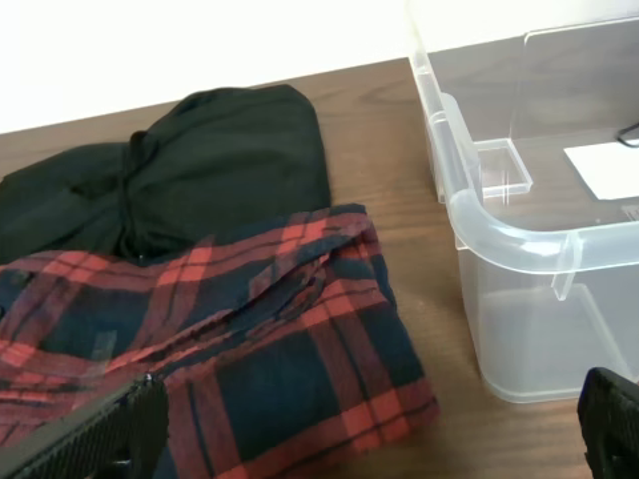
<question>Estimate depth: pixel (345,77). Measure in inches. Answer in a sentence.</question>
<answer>Pixel (345,77) has a depth from the camera of 21.6 in.</answer>
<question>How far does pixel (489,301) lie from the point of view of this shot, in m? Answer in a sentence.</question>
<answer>From the lens, pixel (489,301) is about 0.172 m away.</answer>
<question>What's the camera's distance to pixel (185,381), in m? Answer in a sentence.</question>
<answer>The camera is separated from pixel (185,381) by 0.225 m.</answer>
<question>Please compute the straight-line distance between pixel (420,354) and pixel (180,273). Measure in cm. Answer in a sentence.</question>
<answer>In the real scene, pixel (420,354) and pixel (180,273) are separated by 15.8 cm, point to point.</answer>
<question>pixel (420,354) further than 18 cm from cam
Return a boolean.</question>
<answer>True</answer>
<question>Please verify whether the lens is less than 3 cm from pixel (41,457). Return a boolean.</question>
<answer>False</answer>
